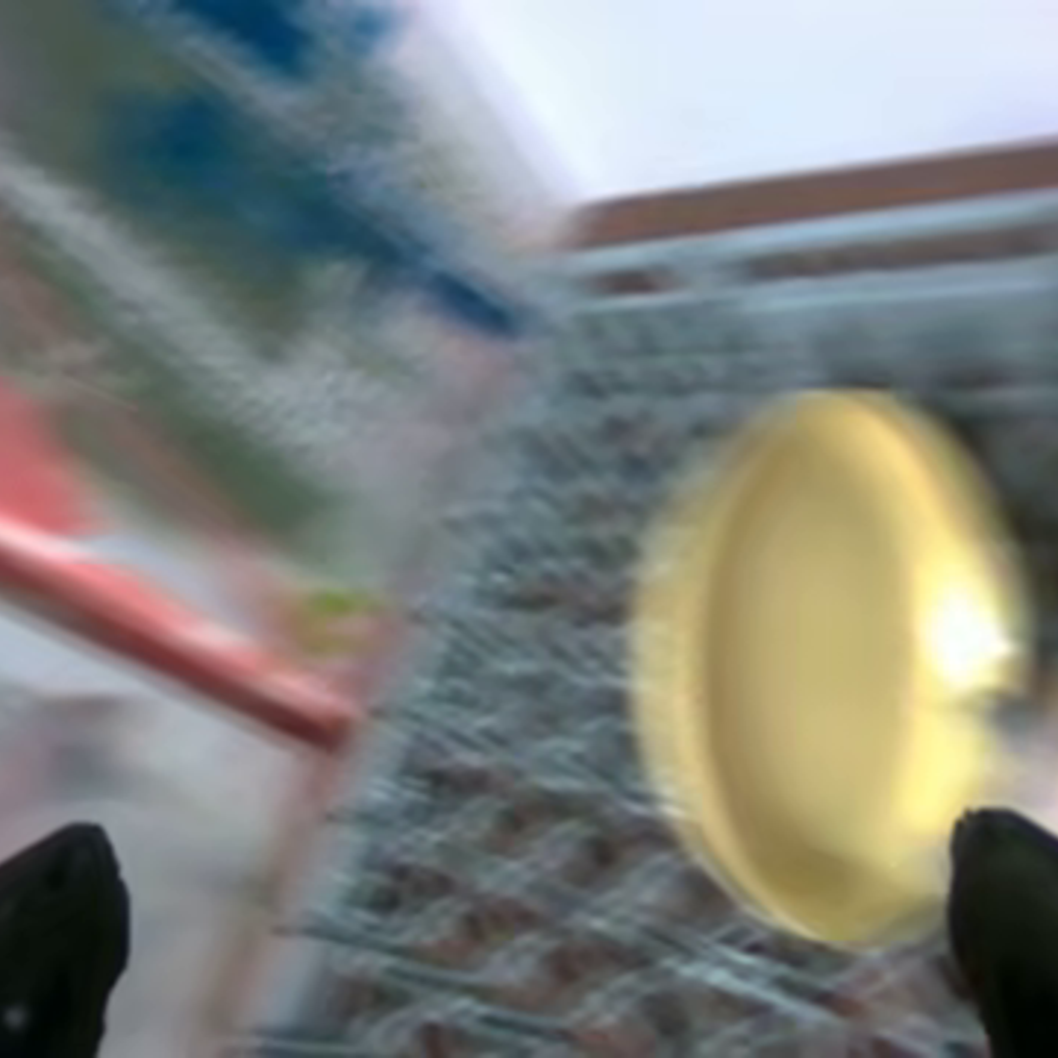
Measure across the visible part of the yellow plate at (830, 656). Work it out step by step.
True span ≈ 18.2 cm
Opposite edges: (764, 914), (889, 397)
Span in pixels = √((889 - 764)² + (914 - 397)²) = 532 px
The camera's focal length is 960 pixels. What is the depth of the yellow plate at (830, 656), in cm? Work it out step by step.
Distance from the camera = focal length · true span / span in pixels = 960 · 18.2 / 532 = 32.8 cm
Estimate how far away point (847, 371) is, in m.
0.475
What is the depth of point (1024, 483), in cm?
41.8
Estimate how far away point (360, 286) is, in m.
0.589
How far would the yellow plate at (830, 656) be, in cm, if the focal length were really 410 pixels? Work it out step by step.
Distance from the camera = focal length · true span / span in pixels = 410 · 18.2 / 532 = 14.0 cm
